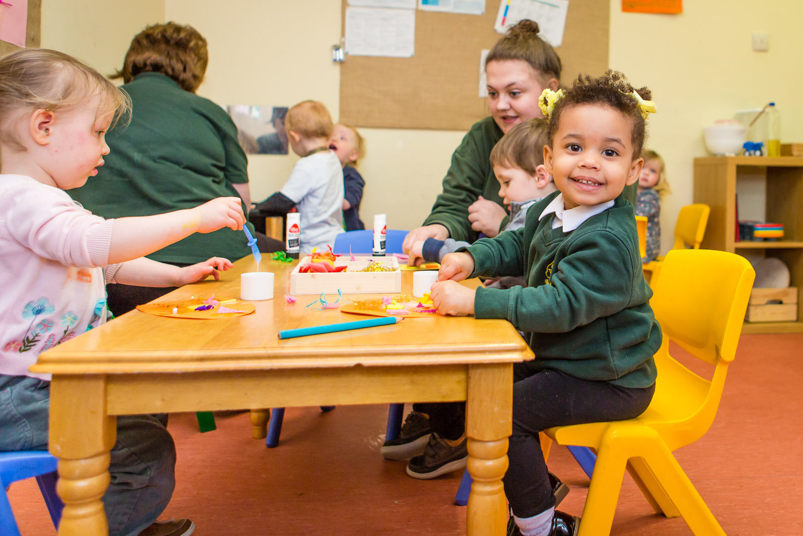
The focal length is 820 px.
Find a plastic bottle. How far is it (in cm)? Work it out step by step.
Pixel: (773, 131)
Edge pixels: (773, 102), (774, 156)
Apparent size = sqrt((774 - 773)^2 + (156 - 102)^2) = 54 px
Actual size: about 26.4 cm
Distance = focal length * actual size / apparent size = 820 * 26.4 / 54 = 400.9 cm
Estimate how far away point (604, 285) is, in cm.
148.7
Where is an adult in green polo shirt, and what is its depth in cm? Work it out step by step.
Pixel: (170, 153)
Edge pixels: (168, 290), (170, 23)
Apparent size = sqrt((170 - 168)^2 + (290 - 23)^2) = 267 px
Actual size: about 72.1 cm
Distance = focal length * actual size / apparent size = 820 * 72.1 / 267 = 221.4 cm
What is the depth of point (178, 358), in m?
1.260
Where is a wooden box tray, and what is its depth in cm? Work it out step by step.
Pixel: (348, 278)
Edge pixels: (290, 281), (401, 275)
Apparent size = sqrt((401 - 290)^2 + (281 - 275)^2) = 111 px
Actual size: about 22.1 cm
Distance = focal length * actual size / apparent size = 820 * 22.1 / 111 = 163.3 cm
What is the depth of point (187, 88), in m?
2.340
